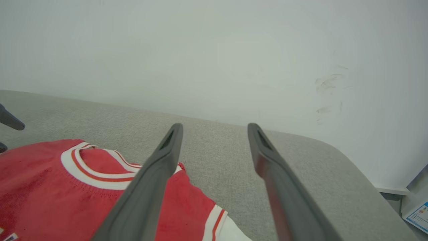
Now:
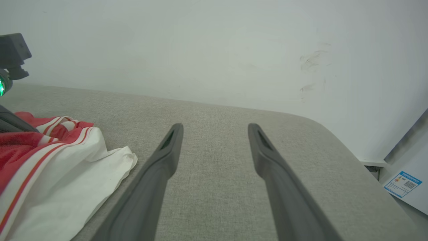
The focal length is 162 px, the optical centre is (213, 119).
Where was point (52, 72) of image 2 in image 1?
[80, 85]
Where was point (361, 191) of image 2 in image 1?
[380, 226]
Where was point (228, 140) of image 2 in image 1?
[242, 163]
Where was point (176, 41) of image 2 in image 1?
[194, 62]
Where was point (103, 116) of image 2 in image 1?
[125, 133]
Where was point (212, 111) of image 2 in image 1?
[227, 131]
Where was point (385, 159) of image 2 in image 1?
[408, 187]
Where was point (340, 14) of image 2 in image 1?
[357, 40]
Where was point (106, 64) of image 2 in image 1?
[129, 80]
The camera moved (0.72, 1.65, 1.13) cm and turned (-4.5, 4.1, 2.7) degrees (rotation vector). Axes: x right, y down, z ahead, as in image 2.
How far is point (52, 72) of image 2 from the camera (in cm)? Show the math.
In image 1: (80, 85)
Lens distortion: too large to triangulate
Depth ~ 55.4 cm
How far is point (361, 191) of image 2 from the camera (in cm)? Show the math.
In image 1: (380, 226)
Lens distortion: too large to triangulate
Depth ~ 23.9 cm
